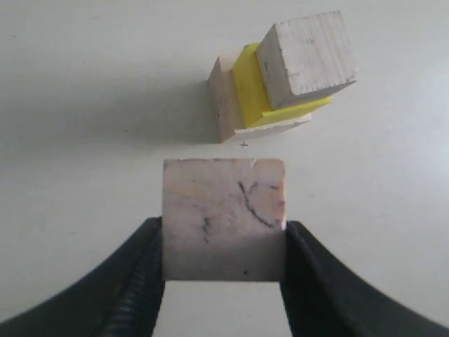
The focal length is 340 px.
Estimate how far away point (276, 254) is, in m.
0.108
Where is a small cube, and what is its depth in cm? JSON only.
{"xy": [304, 53], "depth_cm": 22.9}
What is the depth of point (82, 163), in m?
0.376
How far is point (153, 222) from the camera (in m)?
0.111
